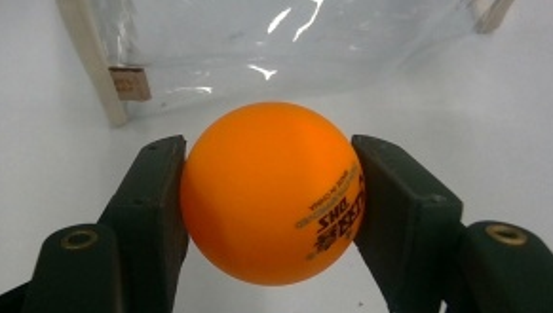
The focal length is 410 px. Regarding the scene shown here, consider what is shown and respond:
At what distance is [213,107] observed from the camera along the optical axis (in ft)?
0.849

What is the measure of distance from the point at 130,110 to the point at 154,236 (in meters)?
0.199

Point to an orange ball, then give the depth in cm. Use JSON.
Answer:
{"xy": [272, 194], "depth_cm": 8.5}

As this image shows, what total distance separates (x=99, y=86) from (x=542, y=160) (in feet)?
0.835

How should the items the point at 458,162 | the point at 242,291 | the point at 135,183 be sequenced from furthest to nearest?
the point at 458,162, the point at 242,291, the point at 135,183

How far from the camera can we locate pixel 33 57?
0.263m

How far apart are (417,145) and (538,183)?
7.2cm

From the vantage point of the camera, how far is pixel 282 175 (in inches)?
3.41

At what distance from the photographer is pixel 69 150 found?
0.249 m

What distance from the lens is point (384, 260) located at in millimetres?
89

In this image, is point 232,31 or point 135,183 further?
point 232,31

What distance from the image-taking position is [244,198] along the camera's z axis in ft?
0.281

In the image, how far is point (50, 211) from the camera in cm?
24.0

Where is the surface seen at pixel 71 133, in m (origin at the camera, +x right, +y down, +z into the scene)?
(-0.130, -0.015, 0.252)

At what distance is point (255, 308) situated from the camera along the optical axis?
231mm

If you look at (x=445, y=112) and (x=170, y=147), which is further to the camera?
(x=445, y=112)

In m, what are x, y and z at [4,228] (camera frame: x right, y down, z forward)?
(-0.166, 0.044, 0.236)

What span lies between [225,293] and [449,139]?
0.161 meters
